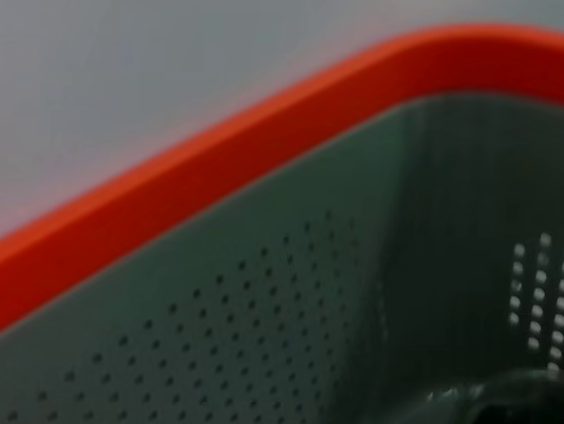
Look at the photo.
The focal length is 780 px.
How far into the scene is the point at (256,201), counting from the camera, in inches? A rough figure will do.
Its depth is about 11in.

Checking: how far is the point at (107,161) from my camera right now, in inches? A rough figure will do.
Maybe 9in.

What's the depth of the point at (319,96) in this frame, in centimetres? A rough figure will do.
27cm from the camera.

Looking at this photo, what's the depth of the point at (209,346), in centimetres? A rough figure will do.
The depth is 29cm.

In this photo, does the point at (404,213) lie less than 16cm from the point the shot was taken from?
no

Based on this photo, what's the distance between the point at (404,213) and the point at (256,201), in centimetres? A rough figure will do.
About 8cm, straight-line.

